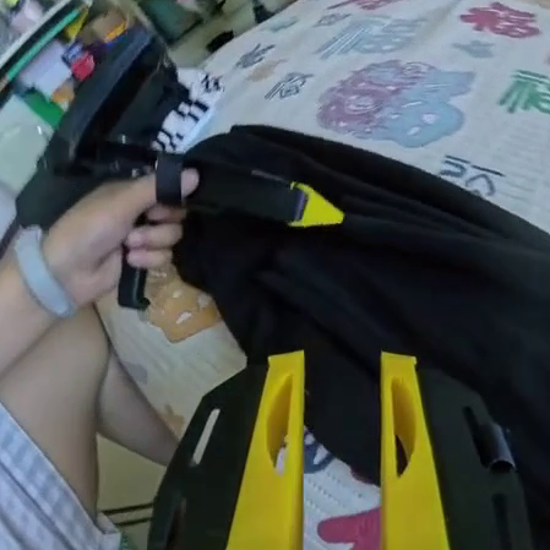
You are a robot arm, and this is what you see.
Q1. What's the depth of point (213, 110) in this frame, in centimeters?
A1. 56.6 centimeters

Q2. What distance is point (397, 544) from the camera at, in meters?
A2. 0.049 meters

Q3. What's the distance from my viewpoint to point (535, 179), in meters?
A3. 0.265 meters

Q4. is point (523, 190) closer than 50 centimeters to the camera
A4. yep

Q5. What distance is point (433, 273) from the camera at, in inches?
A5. 9.1 inches

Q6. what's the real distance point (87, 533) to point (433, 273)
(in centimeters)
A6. 41.5 centimeters

